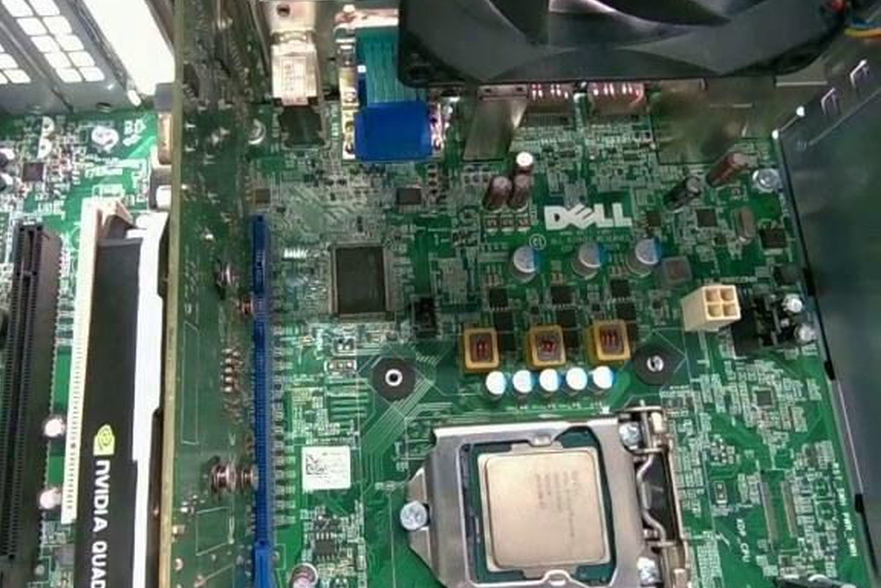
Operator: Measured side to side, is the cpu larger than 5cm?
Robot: No
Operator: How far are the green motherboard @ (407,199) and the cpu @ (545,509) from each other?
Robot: Around 9.6cm.
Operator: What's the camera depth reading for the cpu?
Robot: 15.8cm from the camera.
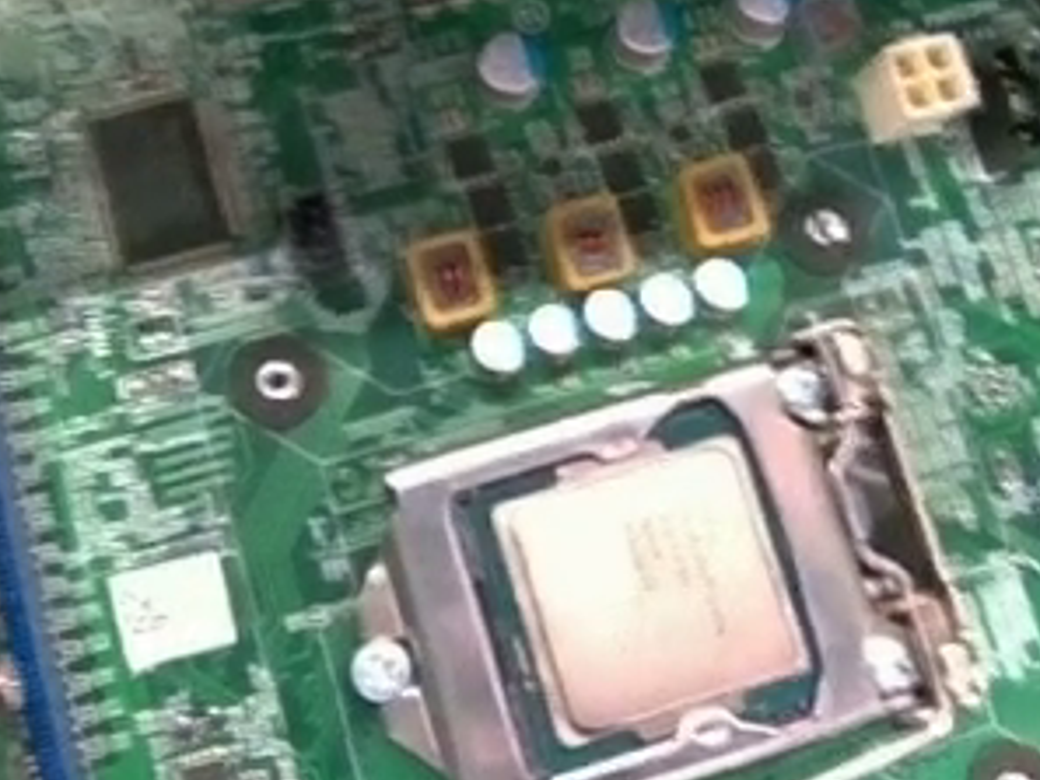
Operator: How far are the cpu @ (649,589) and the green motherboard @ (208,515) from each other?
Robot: Around 5.5cm.
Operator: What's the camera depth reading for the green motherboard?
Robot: 17.3cm from the camera.
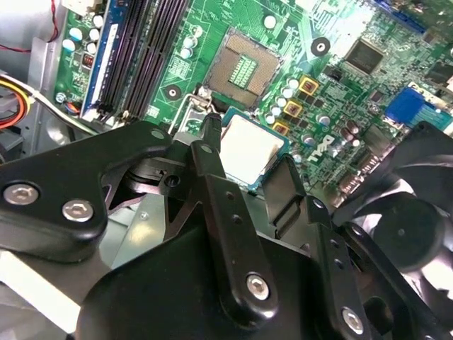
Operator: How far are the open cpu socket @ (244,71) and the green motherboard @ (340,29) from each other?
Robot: Around 6.6cm.
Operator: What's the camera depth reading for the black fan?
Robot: 13.0cm from the camera.
